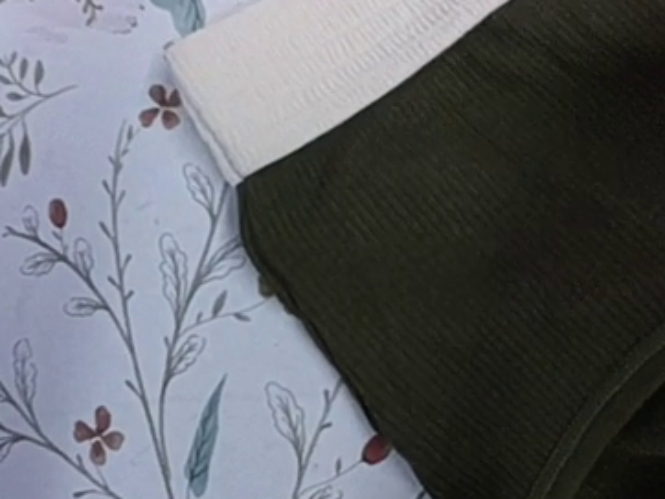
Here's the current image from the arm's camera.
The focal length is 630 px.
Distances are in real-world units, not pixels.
The point at (10, 186) lies at a distance from the point at (653, 2) of about 16.4 cm.
The point at (416, 125) appears at a camera distance of 13.2 cm.
The point at (22, 160) and the point at (43, 265) sit about 3.0 cm from each other.
From where the picture was taken, the point at (653, 2) is about 11.2 cm away.
Along the camera's viewing axis, the point at (10, 186) is 15.5 cm out.
In this image, the depth of the point at (158, 437) is roughly 14.1 cm.
Relative to the camera, the point at (201, 358) sits at a depth of 14.1 cm.
From where the picture was taken, the point at (22, 160) is about 15.5 cm away.
